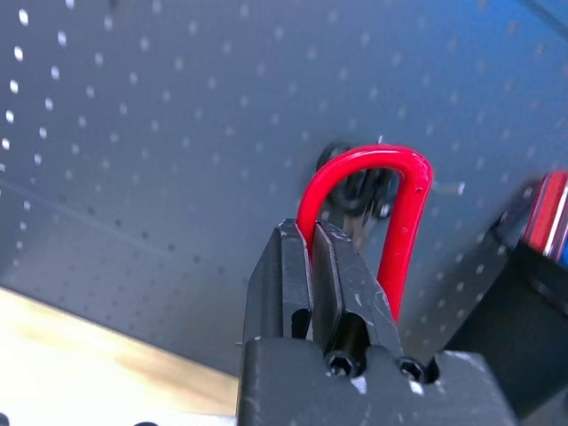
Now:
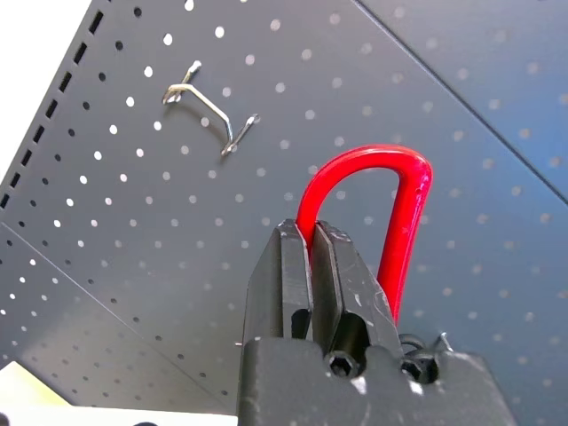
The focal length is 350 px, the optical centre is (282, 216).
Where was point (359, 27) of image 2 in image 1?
out of view
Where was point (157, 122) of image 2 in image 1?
out of view
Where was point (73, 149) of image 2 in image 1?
out of view
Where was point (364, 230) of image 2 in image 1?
[260, 57]
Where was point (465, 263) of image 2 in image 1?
[362, 65]
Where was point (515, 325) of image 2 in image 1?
[421, 118]
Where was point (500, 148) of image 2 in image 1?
out of view
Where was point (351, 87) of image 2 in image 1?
out of view
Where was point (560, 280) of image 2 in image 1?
[449, 58]
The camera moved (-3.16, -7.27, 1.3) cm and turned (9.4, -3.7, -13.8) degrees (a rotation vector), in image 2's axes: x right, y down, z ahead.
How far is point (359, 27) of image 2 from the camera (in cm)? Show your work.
In image 1: out of view, so can't triangulate
Depth ~ 18.9 cm
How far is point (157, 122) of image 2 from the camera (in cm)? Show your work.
In image 1: out of view, so can't triangulate
Depth ~ 23.3 cm
